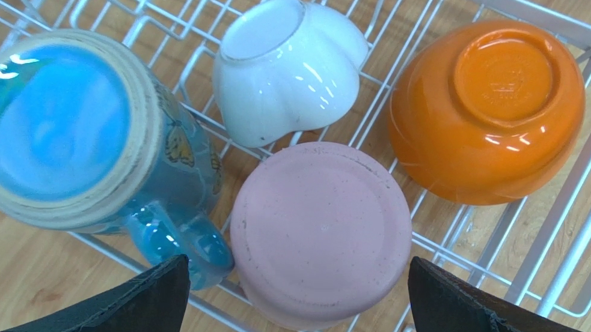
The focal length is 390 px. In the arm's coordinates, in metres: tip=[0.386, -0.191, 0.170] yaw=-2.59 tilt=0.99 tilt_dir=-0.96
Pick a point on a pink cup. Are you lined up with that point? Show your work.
Pink cup: pixel (321, 230)
Going straight down, the gripper lands at: (298, 269)
Offset right in the picture ≈ 0.010 m
Offset up in the picture ≈ 0.014 m
Picture right, in the arm's axes = (cos(yaw), sin(yaw)) = (cos(-2.59), sin(-2.59)) = (-0.852, -0.524)
Picture up, in the arm's axes = (-sin(yaw), cos(yaw)) = (0.524, -0.852)
Move = offset right * picture right + offset up * picture up = 0.010 * (-0.852, -0.524) + 0.014 * (0.524, -0.852) = (-0.001, -0.017) m
New position = tip + move = (0.386, -0.191) + (-0.001, -0.017) = (0.385, -0.208) m
Distance to move = sqrt((-0.001)^2 + (-0.017)^2) = 0.017 m
Lined up (within 0.02 m)? 0.017 < 0.02, so yes
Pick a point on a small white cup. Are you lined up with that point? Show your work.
Small white cup: pixel (285, 68)
Going straight down, the gripper lands at: (298, 269)
Offset right in the picture ≈ -0.011 m
Offset up in the picture ≈ 0.102 m
Picture right, in the arm's axes = (cos(yaw), sin(yaw)) = (cos(-2.59), sin(-2.59)) = (-0.852, -0.524)
Picture up, in the arm's axes = (-sin(yaw), cos(yaw)) = (0.524, -0.852)
Move = offset right * picture right + offset up * picture up = -0.011 * (-0.852, -0.524) + 0.102 * (0.524, -0.852) = (0.063, -0.081) m
New position = tip + move = (0.386, -0.191) + (0.063, -0.081) = (0.449, -0.272) m
Distance to move = sqrt(0.063^2 + (-0.081)^2) = 0.103 m
Lined up (within 0.02 m)? 0.103 >= 0.02, so no
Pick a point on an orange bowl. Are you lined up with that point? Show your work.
Orange bowl: pixel (488, 108)
Going straight down, the gripper lands at: (298, 269)
Offset right in the picture ≈ 0.096 m
Offset up in the picture ≈ 0.085 m
Picture right, in the arm's axes = (cos(yaw), sin(yaw)) = (cos(-2.59), sin(-2.59)) = (-0.852, -0.524)
Picture up, in the arm's axes = (-sin(yaw), cos(yaw)) = (0.524, -0.852)
Move = offset right * picture right + offset up * picture up = 0.096 * (-0.852, -0.524) + 0.085 * (0.524, -0.852) = (-0.037, -0.123) m
New position = tip + move = (0.386, -0.191) + (-0.037, -0.123) = (0.349, -0.314) m
Distance to move = sqrt((-0.037)^2 + (-0.123)^2) = 0.128 m
Lined up (within 0.02 m)? 0.128 >= 0.02, so no
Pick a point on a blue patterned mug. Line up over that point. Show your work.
Blue patterned mug: pixel (59, 126)
Going straight down, the gripper lands at: (298, 269)
Offset right in the picture ≈ -0.096 m
Offset up in the picture ≈ 0.056 m
Picture right, in the arm's axes = (cos(yaw), sin(yaw)) = (cos(-2.59), sin(-2.59)) = (-0.852, -0.524)
Picture up, in the arm's axes = (-sin(yaw), cos(yaw)) = (0.524, -0.852)
Move = offset right * picture right + offset up * picture up = -0.096 * (-0.852, -0.524) + 0.056 * (0.524, -0.852) = (0.111, 0.003) m
New position = tip + move = (0.386, -0.191) + (0.111, 0.003) = (0.497, -0.188) m
Distance to move = sqrt(0.111^2 + 0.003^2) = 0.111 m
Already lined up (within 0.02 m)? 0.111 >= 0.02, so no
